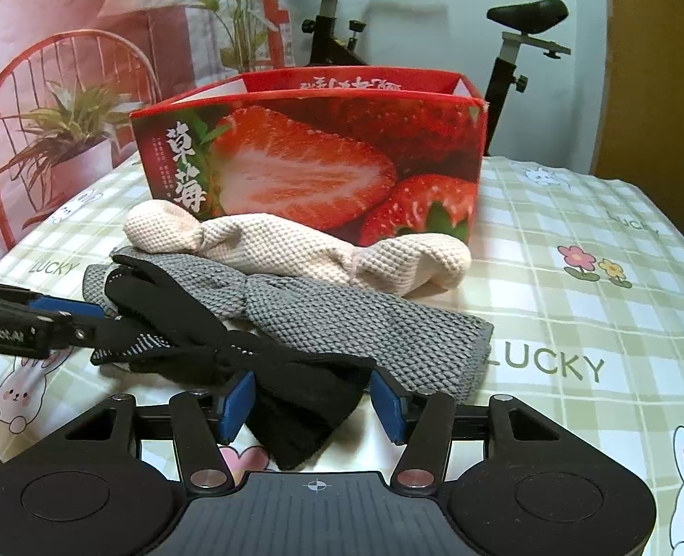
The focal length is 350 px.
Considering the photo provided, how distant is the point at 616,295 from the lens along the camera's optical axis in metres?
0.23

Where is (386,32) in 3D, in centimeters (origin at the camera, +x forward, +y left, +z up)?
(111.7, -19.2, 95.2)

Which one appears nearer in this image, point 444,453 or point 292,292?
point 444,453

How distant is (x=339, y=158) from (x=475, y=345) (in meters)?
0.16

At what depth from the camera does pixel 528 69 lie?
38.05 inches

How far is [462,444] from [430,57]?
4.439 feet

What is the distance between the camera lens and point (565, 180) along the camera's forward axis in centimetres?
43.5

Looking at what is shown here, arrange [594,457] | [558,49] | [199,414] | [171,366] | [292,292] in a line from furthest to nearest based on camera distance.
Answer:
[558,49]
[292,292]
[171,366]
[199,414]
[594,457]

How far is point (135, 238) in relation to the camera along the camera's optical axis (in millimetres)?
251

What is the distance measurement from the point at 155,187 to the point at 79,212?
217mm

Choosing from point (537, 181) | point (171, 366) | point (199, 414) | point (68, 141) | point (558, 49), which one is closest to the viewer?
point (199, 414)

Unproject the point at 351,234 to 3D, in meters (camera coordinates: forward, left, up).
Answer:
(0.290, -0.008, 0.036)

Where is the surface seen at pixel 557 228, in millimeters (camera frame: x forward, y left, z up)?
(319, -228, 54)

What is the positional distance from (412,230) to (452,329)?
0.12 metres

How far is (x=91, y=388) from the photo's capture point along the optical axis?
0.597ft

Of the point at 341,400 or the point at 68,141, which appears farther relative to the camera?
the point at 68,141

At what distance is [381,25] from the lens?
3.633 ft

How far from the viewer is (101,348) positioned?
0.513 feet

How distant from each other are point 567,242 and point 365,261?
23.1cm

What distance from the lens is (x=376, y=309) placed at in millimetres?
197

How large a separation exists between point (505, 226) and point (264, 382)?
281 millimetres

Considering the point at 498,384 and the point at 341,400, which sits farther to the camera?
the point at 498,384

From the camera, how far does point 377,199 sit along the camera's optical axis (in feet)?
0.86
